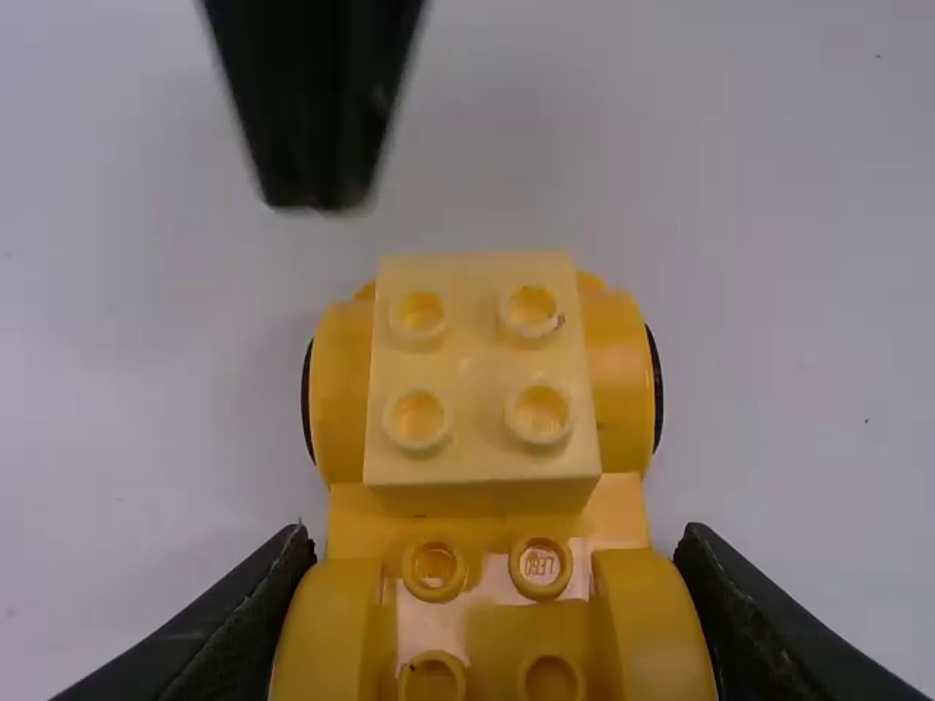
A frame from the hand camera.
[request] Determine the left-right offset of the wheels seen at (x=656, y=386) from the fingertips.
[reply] 0.030 metres right.
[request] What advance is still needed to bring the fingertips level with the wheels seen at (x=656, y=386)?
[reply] 0.016 metres.
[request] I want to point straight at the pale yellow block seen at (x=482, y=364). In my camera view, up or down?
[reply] Up.
